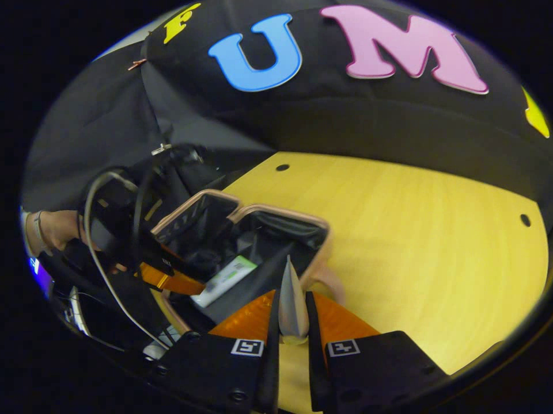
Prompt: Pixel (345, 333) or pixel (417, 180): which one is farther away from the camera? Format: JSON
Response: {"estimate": "pixel (417, 180)"}

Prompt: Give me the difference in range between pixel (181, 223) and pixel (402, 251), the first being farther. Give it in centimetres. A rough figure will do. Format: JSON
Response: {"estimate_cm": 22}

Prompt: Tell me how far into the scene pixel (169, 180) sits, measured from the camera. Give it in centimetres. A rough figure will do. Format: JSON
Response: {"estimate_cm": 77}

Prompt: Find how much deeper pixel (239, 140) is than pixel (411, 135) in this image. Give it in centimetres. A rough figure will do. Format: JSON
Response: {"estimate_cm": 42}

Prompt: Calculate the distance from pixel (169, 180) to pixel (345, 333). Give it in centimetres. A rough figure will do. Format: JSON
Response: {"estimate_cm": 92}

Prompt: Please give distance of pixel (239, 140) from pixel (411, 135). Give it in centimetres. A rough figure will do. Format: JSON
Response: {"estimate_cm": 69}

